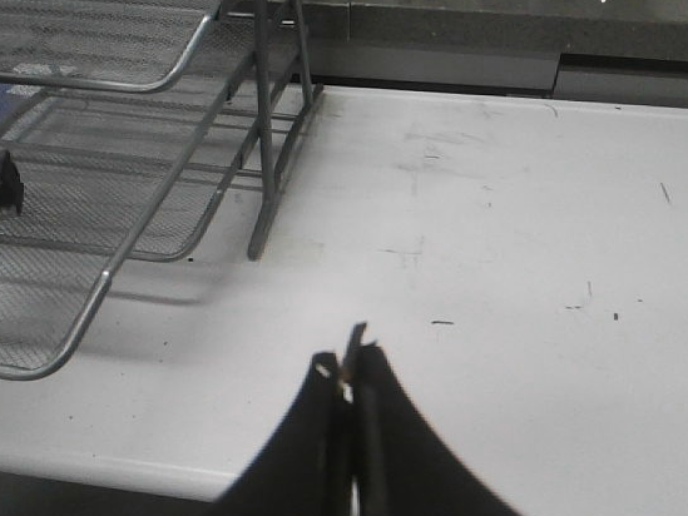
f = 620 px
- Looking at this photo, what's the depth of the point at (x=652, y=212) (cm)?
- 53.5 centimeters
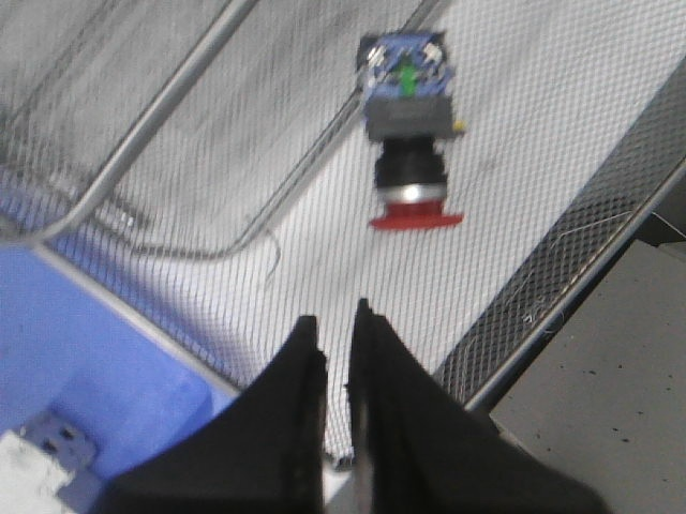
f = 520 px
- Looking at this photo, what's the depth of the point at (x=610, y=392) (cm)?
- 71.5 centimeters
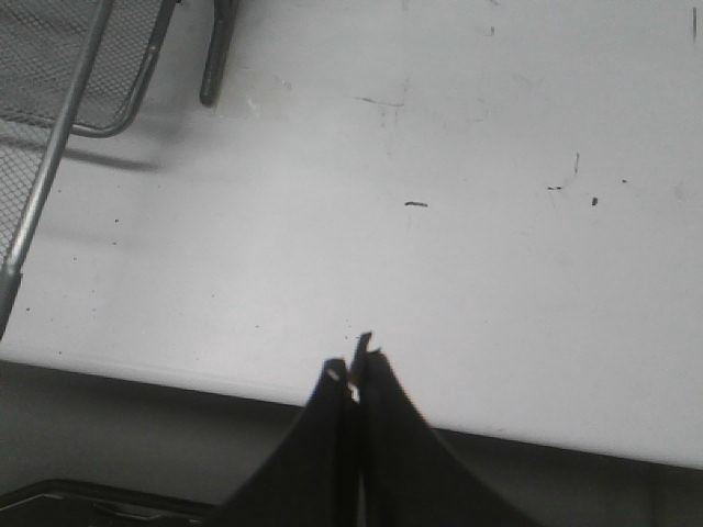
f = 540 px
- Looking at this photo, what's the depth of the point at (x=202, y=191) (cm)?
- 35.2 centimeters
